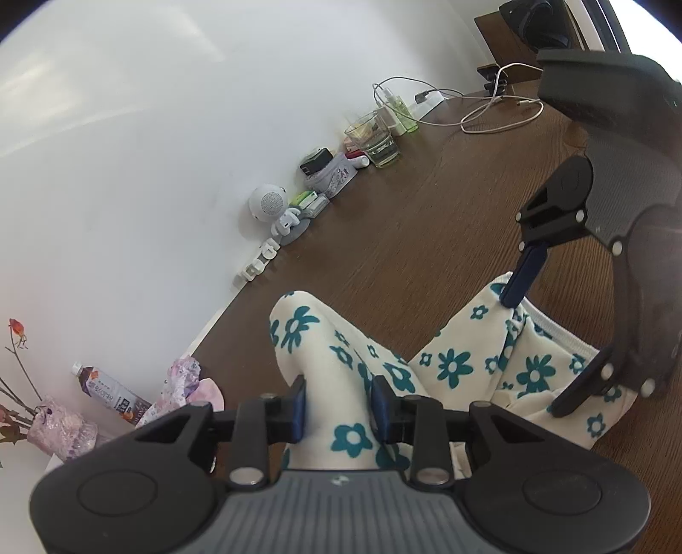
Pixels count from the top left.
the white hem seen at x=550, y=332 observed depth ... 8 inches
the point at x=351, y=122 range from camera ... 30 inches
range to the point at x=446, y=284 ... 12 inches
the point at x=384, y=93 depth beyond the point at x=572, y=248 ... 16 inches
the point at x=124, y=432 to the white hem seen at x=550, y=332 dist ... 31 inches
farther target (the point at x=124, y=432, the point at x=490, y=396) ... the point at x=124, y=432
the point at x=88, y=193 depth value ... 18 inches
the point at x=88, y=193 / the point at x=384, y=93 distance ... 28 inches
